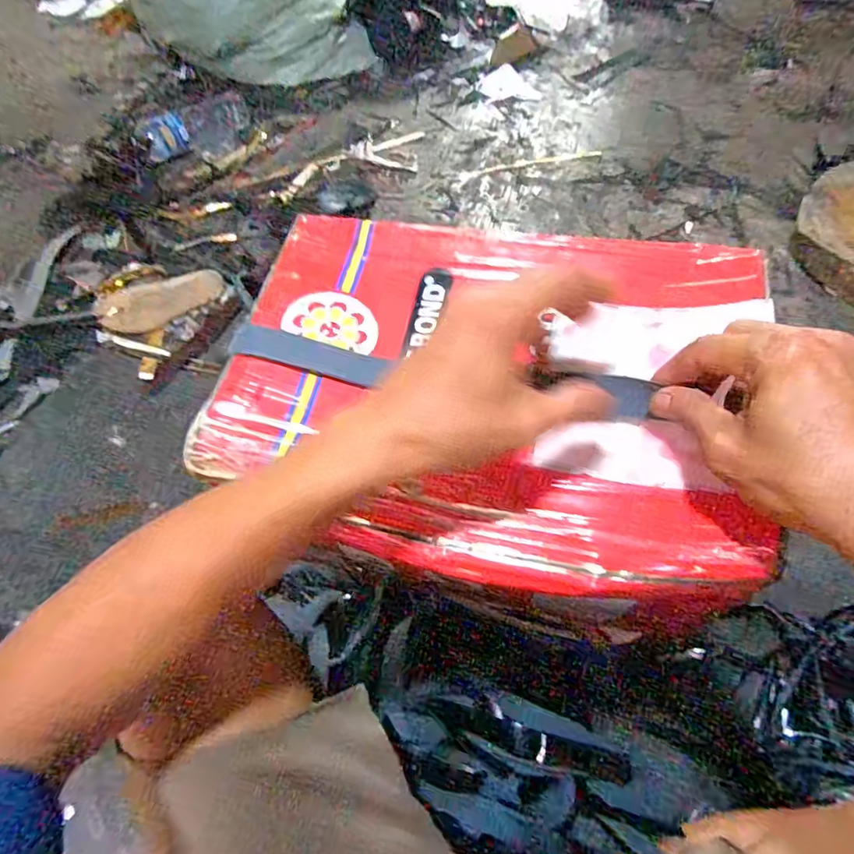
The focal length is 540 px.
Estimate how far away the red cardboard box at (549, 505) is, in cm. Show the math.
Edge pixels: (187, 471), (758, 513)
Actual span ≈ 38.2 cm
Apparent span = √((758 − 187)² + (513 − 471)²) = 573 px
Distance from the camera = focal length × actual span / apparent span = 540 × 38.2 / 573 = 36.0 cm
